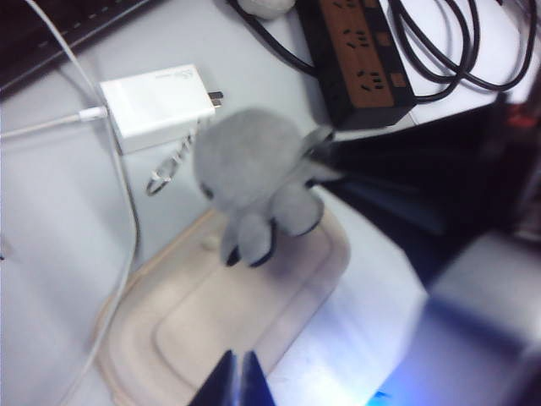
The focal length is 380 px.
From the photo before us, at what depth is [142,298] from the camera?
215 millimetres

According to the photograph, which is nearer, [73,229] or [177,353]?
[177,353]

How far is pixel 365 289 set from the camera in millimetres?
311

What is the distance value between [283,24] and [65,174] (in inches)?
9.15

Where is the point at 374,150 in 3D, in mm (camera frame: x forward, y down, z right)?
(163, -23, 41)

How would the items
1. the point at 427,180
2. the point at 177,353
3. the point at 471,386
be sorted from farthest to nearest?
the point at 177,353 → the point at 427,180 → the point at 471,386

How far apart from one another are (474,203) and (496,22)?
453 millimetres

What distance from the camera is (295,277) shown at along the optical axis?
0.24 m

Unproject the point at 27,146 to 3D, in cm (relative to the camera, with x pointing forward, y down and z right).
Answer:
(25.6, -3.8, -16.6)

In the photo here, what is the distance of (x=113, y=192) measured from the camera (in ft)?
0.88

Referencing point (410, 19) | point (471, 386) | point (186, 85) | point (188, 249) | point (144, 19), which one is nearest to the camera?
point (471, 386)

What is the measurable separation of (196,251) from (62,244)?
92 millimetres

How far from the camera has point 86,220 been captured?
0.26 m

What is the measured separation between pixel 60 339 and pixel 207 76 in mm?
218

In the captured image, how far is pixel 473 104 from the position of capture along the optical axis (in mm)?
418

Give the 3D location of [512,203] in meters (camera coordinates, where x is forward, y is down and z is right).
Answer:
(0.126, 0.000, 0.077)

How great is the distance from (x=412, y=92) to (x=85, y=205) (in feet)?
0.91

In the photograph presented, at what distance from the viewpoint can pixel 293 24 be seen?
1.196 feet

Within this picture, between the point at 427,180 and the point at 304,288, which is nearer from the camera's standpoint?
the point at 427,180

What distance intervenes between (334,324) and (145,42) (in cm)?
26.6

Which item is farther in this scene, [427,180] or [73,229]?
[73,229]

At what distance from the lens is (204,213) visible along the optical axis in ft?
0.93

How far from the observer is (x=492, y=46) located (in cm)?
45.7
